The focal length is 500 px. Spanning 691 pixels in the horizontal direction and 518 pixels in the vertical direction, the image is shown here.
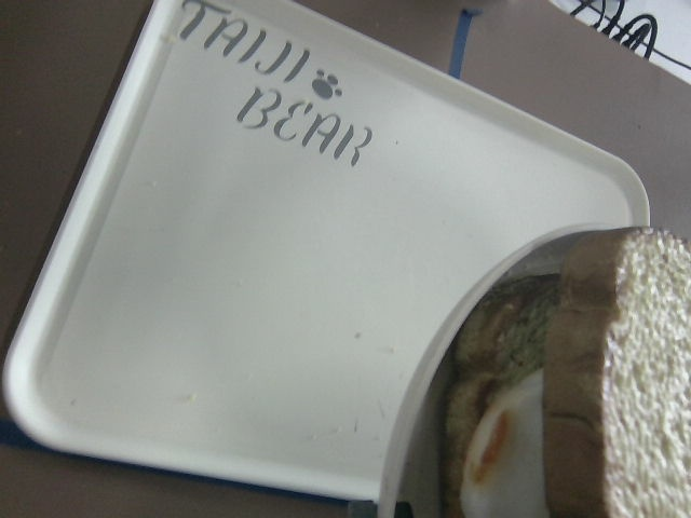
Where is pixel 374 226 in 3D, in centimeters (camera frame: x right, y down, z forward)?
(1.7, -2.2, 30.9)

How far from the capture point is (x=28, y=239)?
238 mm

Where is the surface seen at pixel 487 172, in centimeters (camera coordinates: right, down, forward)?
(10.0, -6.4, 35.5)

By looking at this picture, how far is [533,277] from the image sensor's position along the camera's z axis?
0.167m

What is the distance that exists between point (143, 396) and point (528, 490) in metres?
0.182

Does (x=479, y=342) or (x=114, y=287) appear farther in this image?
(x=114, y=287)

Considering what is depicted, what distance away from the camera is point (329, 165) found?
30.8 centimetres

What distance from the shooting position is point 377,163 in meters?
0.322

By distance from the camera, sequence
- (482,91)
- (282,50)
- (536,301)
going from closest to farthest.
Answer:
(536,301)
(282,50)
(482,91)

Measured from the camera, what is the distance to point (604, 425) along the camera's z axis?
0.359 ft

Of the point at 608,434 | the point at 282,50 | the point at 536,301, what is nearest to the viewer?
the point at 608,434

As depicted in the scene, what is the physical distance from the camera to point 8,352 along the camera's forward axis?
0.715 ft

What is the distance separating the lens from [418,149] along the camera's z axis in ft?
1.106

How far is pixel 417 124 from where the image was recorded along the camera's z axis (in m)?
0.342

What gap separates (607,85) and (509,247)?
0.204m

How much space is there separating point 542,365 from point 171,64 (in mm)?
256

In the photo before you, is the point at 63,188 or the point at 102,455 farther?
the point at 63,188

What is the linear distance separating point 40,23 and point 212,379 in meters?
0.210

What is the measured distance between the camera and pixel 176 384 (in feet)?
0.804

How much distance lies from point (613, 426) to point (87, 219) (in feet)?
0.779

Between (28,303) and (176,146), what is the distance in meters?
0.108

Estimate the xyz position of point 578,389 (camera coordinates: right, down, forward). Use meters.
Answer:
(0.055, 0.030, 0.120)
